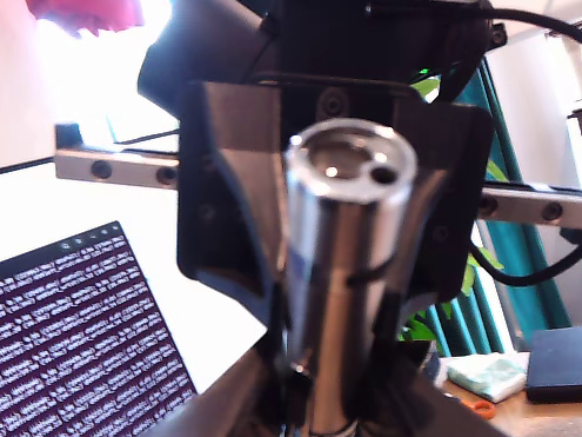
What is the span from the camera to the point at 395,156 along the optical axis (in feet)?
0.244

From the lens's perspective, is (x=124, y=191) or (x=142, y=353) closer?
(x=142, y=353)

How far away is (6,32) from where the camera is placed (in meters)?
0.679

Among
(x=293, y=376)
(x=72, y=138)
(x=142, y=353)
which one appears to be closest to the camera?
(x=293, y=376)

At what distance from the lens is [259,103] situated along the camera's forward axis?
0.496 ft

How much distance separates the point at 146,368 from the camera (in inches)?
18.10

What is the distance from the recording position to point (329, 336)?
0.087 metres

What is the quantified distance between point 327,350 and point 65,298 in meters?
0.396

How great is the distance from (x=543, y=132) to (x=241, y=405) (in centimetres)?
258.5

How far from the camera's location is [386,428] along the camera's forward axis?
0.093 m

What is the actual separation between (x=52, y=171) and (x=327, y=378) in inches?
17.34

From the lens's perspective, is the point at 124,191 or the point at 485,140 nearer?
the point at 485,140

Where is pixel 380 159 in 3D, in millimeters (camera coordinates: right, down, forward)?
(12, -8, 74)

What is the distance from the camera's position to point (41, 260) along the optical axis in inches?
17.11

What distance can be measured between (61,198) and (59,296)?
87 mm

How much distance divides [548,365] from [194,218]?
62.3 cm

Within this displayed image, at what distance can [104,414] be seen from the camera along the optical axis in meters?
0.423

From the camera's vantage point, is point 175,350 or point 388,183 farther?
point 175,350

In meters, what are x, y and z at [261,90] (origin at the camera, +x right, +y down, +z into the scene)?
(-0.008, -0.037, 0.153)

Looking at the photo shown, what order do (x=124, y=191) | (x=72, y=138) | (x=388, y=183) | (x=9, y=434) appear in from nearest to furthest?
(x=388, y=183) → (x=72, y=138) → (x=9, y=434) → (x=124, y=191)

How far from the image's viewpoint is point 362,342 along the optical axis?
3.56 inches

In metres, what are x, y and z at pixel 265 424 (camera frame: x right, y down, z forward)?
(-0.005, 0.040, 0.102)

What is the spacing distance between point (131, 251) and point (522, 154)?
223.5cm
